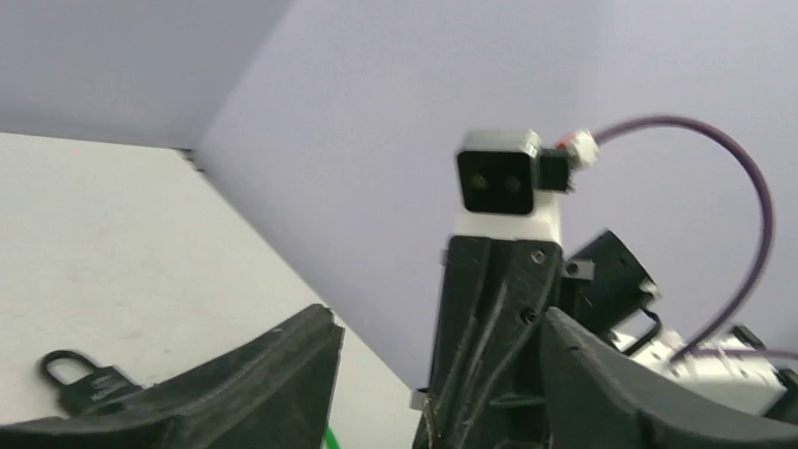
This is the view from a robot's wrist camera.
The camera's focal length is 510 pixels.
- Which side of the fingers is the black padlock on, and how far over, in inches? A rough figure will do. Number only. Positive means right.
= -12
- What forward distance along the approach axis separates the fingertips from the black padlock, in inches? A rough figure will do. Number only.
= 4
